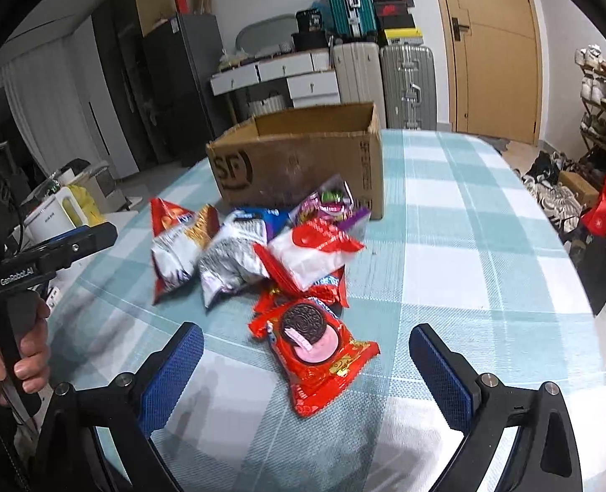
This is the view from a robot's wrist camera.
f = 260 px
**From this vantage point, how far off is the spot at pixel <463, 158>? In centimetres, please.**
Approximately 36.8 cm

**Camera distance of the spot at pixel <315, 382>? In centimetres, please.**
Approximately 13.3 cm

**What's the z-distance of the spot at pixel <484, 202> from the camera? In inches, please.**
Approximately 10.4 in

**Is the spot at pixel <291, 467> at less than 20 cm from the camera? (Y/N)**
Y

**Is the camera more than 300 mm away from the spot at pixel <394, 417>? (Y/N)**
N

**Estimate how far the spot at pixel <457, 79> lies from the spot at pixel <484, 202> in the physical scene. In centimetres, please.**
Approximately 206.1 cm

